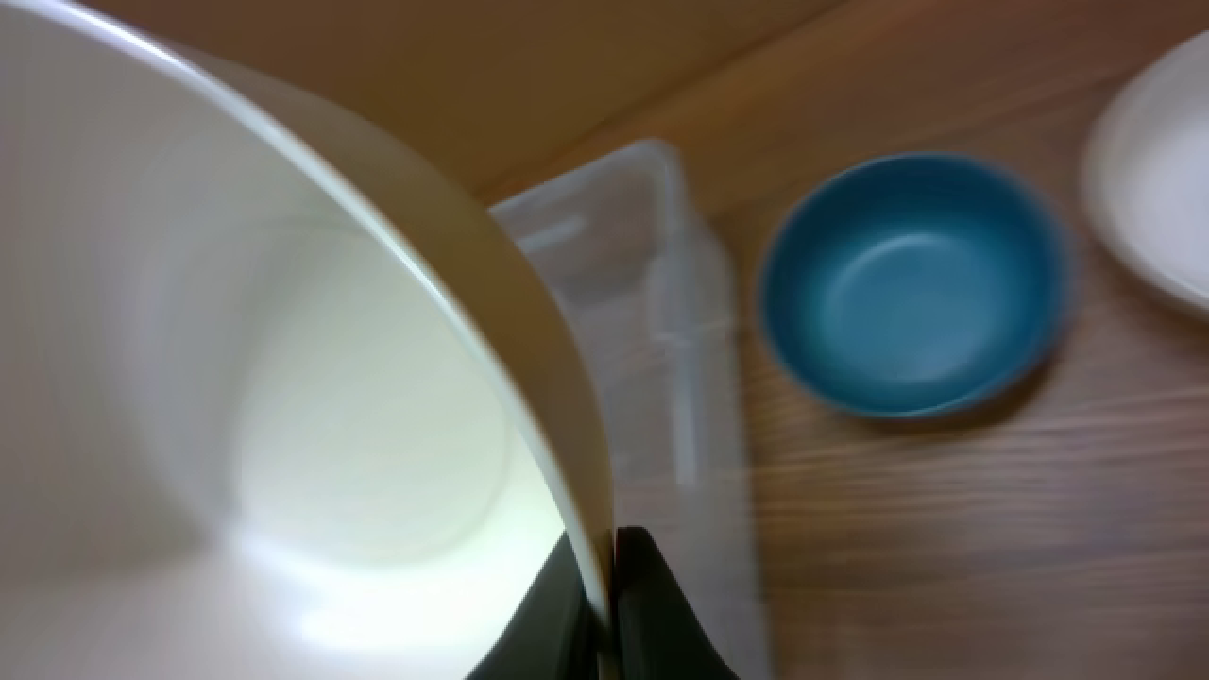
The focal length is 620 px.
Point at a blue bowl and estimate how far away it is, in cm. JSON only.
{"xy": [917, 282], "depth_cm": 40.7}
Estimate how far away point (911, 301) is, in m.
0.406
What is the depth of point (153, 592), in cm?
15.5
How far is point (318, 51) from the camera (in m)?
0.542
